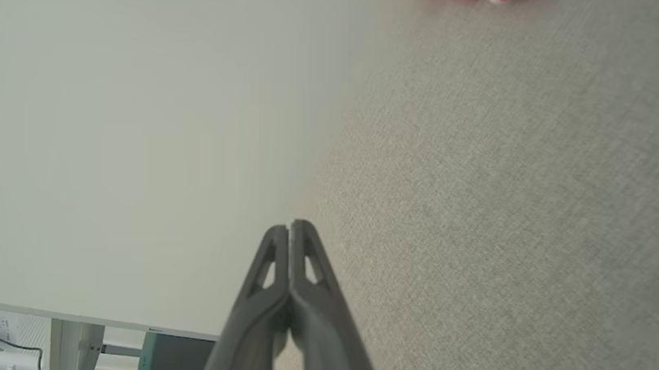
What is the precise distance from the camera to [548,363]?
157 mm

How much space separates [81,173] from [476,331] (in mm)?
785

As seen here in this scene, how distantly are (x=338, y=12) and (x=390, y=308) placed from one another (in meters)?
0.579

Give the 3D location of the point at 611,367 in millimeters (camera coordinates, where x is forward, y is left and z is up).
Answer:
(139, -94, -61)

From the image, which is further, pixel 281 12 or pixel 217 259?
pixel 217 259

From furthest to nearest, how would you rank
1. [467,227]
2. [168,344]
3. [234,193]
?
[168,344] → [234,193] → [467,227]

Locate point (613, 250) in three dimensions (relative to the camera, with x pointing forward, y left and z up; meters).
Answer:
(0.146, -0.098, -0.023)

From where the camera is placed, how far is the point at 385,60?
35.6 cm

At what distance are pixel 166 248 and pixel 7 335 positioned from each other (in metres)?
0.647

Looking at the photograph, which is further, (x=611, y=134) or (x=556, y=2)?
(x=556, y=2)

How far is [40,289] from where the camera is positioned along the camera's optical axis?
84.6cm

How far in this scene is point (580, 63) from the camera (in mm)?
175

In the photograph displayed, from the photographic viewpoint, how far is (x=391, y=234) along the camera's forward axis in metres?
0.263

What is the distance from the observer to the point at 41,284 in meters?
0.839

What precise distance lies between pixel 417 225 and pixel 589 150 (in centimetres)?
9.9

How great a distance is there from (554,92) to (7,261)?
1025 millimetres

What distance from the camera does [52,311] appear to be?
0.881 metres

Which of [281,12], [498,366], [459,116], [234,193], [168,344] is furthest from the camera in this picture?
[168,344]

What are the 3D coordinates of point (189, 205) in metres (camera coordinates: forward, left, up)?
(0.816, 0.296, -0.043)

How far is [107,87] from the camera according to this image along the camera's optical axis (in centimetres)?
67.4

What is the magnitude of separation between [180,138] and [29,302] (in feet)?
1.859

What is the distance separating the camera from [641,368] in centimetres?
13.1

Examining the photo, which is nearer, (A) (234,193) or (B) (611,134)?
(B) (611,134)
